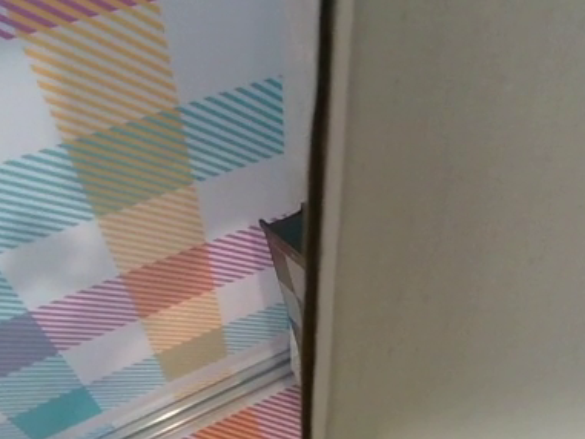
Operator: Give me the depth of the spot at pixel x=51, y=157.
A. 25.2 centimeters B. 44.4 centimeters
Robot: B. 44.4 centimeters
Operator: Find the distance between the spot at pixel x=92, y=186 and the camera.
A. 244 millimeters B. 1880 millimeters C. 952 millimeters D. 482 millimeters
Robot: D. 482 millimeters
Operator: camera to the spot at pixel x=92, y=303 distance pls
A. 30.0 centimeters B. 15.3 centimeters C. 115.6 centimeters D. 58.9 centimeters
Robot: D. 58.9 centimeters
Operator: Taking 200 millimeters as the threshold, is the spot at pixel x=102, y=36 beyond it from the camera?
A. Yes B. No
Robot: A. Yes
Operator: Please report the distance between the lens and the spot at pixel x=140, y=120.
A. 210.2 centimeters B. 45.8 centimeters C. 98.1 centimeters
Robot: B. 45.8 centimeters
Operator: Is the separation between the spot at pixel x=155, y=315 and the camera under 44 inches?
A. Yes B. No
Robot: A. Yes
